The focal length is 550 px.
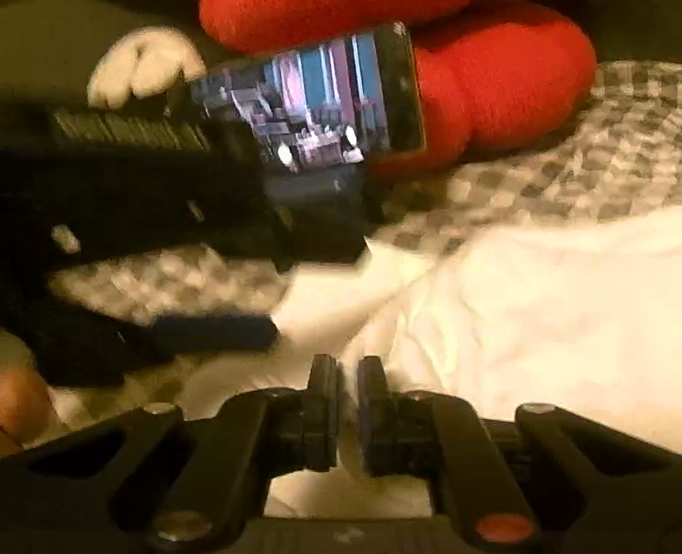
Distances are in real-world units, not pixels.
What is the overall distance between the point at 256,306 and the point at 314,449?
222 millimetres

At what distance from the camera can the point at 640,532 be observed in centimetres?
5.2

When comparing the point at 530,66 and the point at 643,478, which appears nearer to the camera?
the point at 643,478

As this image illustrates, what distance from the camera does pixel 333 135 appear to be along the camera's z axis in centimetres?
29.8

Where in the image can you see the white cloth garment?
(585, 322)

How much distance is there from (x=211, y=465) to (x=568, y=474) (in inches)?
1.92

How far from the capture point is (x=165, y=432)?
8.1cm

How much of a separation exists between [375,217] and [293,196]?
0.246ft

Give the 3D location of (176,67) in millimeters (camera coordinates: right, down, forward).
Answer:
(-148, -185, 452)

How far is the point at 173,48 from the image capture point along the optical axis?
0.457 metres

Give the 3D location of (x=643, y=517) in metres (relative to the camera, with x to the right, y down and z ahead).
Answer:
(0.036, 0.030, 0.055)

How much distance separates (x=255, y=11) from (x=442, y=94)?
151 millimetres

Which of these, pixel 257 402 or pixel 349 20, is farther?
pixel 349 20

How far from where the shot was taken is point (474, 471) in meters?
0.071

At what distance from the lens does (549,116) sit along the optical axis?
1.233ft

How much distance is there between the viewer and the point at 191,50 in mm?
457

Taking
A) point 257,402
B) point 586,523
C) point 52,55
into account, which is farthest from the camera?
point 52,55

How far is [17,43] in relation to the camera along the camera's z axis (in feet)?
1.638
